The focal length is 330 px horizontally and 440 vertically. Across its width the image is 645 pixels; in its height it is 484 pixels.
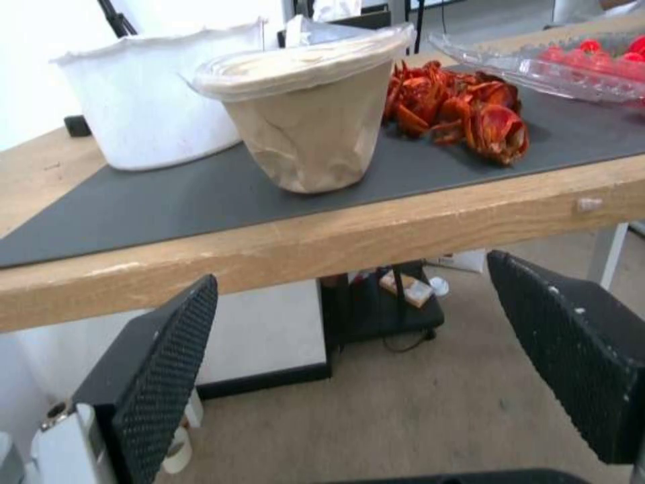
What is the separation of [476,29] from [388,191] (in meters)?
2.886

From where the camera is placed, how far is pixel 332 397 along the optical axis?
104.5 cm

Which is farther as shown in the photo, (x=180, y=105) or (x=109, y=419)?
(x=180, y=105)

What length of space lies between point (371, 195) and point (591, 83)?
0.485 ft

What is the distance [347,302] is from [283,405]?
0.375 m

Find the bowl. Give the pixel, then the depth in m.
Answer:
(144, 100), 0.293 m

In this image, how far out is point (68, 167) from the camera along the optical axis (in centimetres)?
40.0

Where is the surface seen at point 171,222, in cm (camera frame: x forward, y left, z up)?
(22.5, 10.3, 1.1)

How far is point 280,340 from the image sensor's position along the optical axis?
1.069 meters

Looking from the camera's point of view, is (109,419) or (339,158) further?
(339,158)

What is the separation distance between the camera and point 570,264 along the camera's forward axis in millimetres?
1278

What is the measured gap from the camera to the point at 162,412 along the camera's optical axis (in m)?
0.084

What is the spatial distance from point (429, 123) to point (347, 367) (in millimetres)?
947

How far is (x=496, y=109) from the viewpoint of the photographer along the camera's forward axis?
0.205m

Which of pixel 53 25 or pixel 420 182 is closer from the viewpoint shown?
pixel 420 182

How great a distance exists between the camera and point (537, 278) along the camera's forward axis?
0.089m

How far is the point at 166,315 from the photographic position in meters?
0.093

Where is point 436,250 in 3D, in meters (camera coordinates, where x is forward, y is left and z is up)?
(0.187, -0.066, -0.003)
